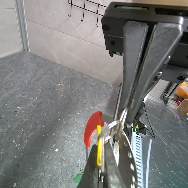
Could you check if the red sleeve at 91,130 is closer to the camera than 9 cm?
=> no
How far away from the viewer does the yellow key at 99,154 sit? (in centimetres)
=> 7.9
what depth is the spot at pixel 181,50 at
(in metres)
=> 0.100
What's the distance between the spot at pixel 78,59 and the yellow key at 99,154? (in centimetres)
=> 74.4
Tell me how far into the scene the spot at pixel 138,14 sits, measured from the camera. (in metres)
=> 0.091
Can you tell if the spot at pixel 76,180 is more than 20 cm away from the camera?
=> yes
